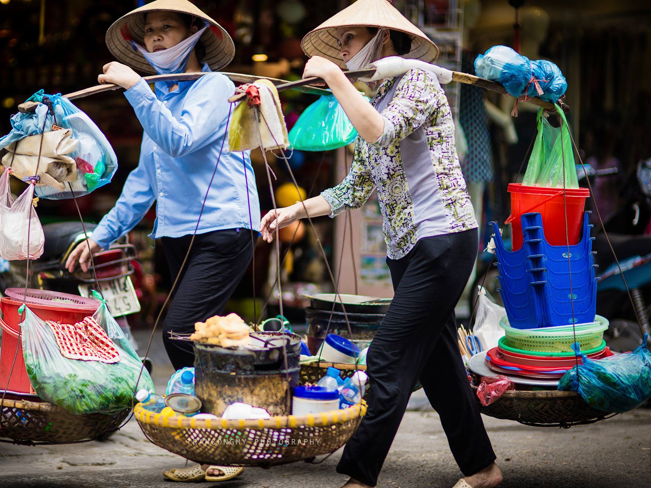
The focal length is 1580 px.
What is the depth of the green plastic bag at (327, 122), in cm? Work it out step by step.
Endpoints: (288, 133), (357, 133)
Physical size ≈ 31.9 cm
Size in the image = 357 − 288 = 69 px
Depth = focal length × physical size / size in the image = 1580 × 31.9 / 69 = 730.5 cm
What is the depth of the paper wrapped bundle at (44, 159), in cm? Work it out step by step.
Endpoints: (1, 161), (75, 161)
Physical size ≈ 25.6 cm
Size in the image = 75 − 1 = 74 px
Depth = focal length × physical size / size in the image = 1580 × 25.6 / 74 = 546.6 cm
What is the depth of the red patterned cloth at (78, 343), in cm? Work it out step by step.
Endpoints: (46, 321), (119, 360)
Physical size ≈ 28.3 cm
Size in the image = √((119 − 46)² + (360 − 321)²) = 83 px
Depth = focal length × physical size / size in the image = 1580 × 28.3 / 83 = 538.7 cm
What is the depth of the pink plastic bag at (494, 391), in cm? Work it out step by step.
Endpoints: (479, 400), (511, 379)
Physical size ≈ 14.3 cm
Size in the image = √((511 − 479)² + (400 − 379)²) = 38 px
Depth = focal length × physical size / size in the image = 1580 × 14.3 / 38 = 594.6 cm
